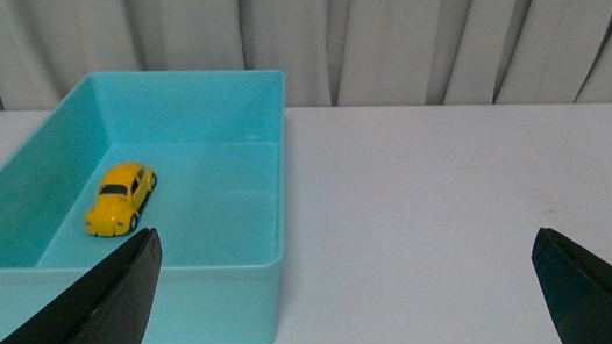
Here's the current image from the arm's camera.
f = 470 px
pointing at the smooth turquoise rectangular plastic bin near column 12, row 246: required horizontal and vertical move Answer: left: 25.8 cm; down: 21.7 cm
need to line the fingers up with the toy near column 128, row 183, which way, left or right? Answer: left
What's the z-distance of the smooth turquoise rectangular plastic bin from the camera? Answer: about 40.2 cm
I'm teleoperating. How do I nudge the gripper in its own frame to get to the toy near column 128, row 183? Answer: left: 17.4 cm; down: 20.0 cm; forward: 29.4 cm
